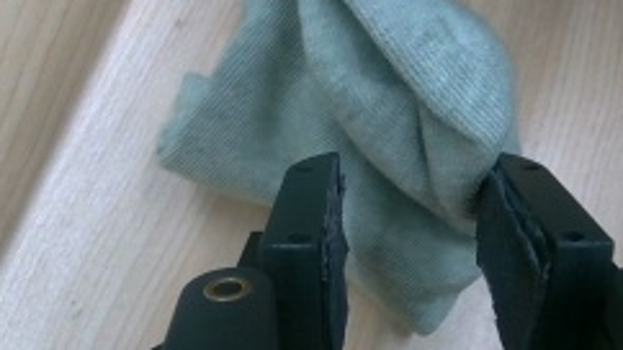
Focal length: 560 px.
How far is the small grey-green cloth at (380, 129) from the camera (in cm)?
10.3
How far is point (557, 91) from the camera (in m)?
0.167
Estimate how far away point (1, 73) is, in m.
0.147
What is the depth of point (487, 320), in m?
0.147
